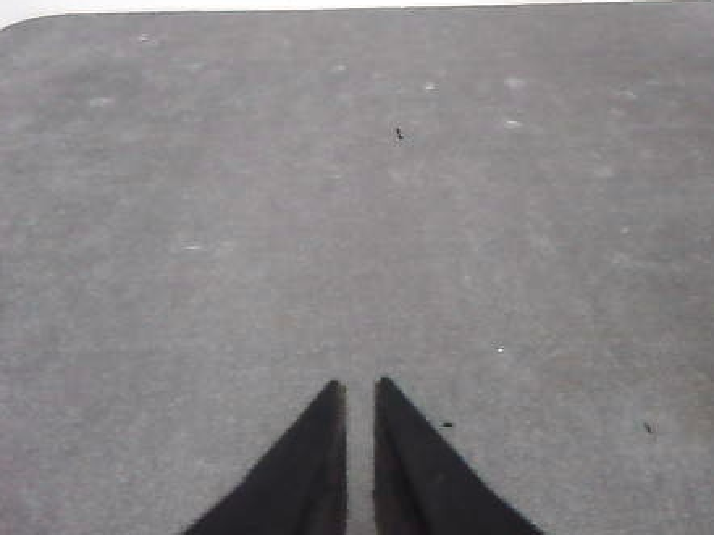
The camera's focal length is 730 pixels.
Q: Distance from camera: which is greater, point (399, 492) or point (257, 113)?
A: point (257, 113)
Q: Is point (562, 319) in front of point (580, 13), as seen from the camera? True or false?
A: True.
Q: I need to know which of point (131, 398) and point (470, 63) is farther from the camera.
A: point (470, 63)
Q: How far from the camera would you say point (642, 219) is in cm?
A: 38.2
Q: need distance point (642, 219) to point (470, 63)
[cm]
A: 23.8
